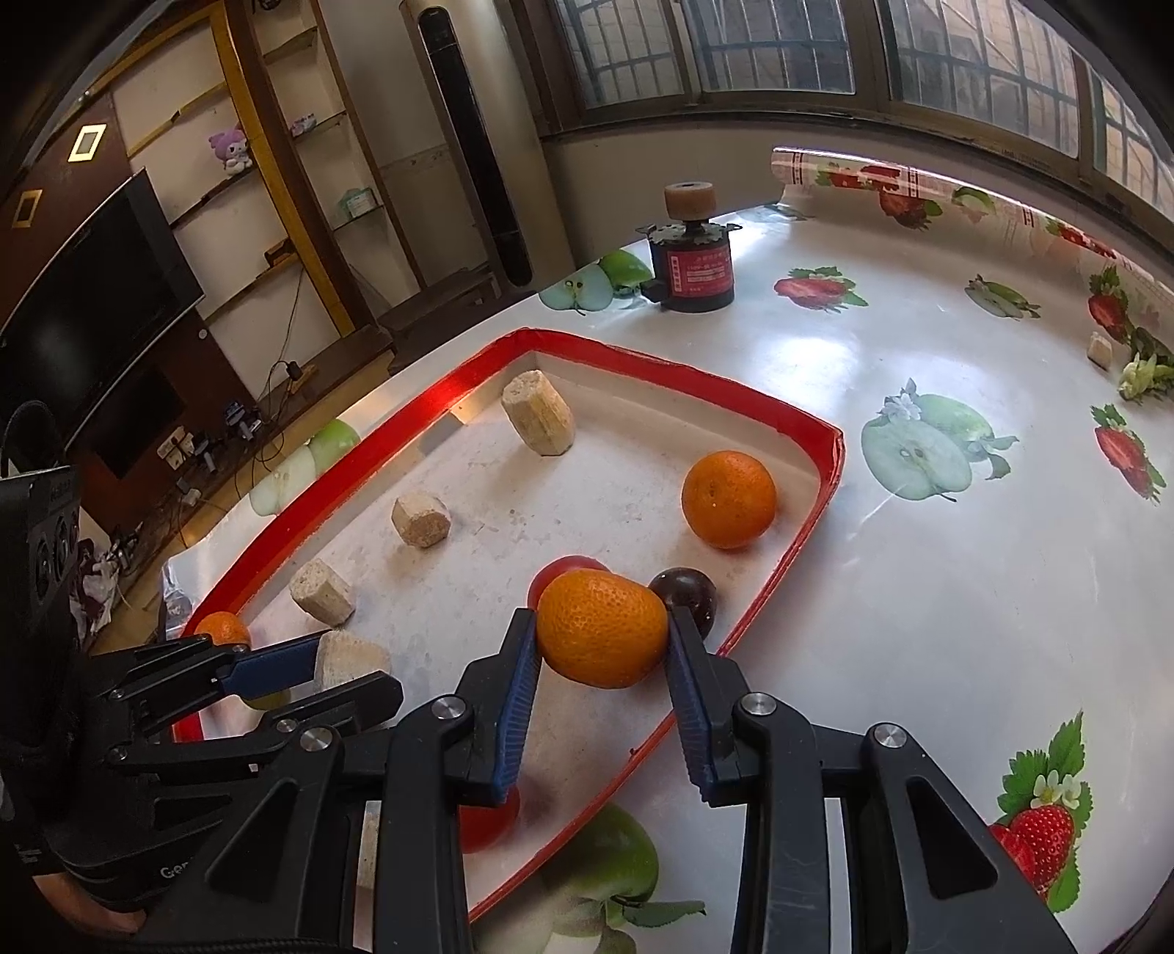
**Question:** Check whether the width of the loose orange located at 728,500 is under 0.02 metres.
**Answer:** No.

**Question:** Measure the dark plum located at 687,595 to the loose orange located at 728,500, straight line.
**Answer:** Approx. 0.037 metres.

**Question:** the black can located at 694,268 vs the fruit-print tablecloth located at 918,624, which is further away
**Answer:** The black can.

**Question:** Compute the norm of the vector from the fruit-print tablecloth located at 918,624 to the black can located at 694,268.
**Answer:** Approx. 0.254 metres.

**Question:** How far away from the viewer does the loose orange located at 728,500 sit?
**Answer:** Approx. 0.150 metres.

